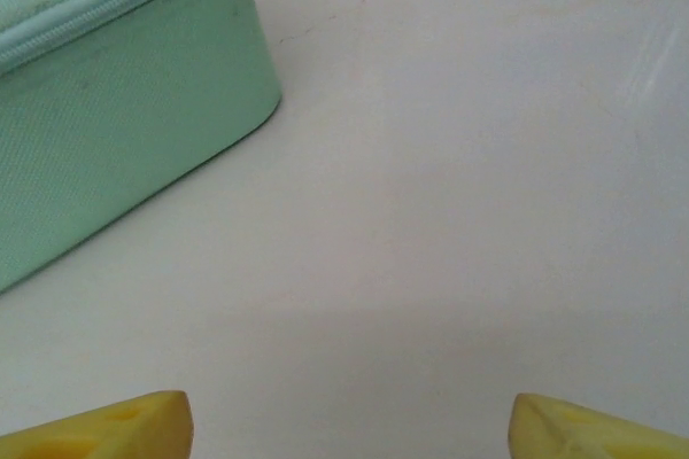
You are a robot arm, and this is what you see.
<question>Does the end effector need a leftward or rightward shift to align with the mint green zip case located at (x=106, y=117)?</question>
<answer>I'm going with left.</answer>
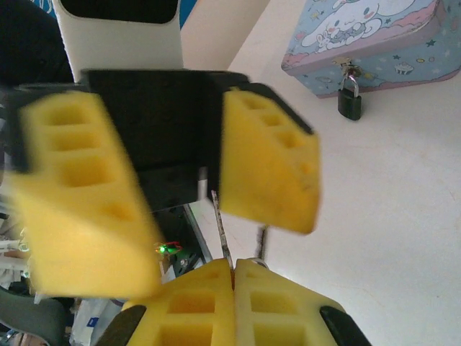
<question>Does the end effector need a leftward or rightward shift to align with the dark padlock located at (x=348, y=101)?</question>
<answer>I'm going with right.</answer>
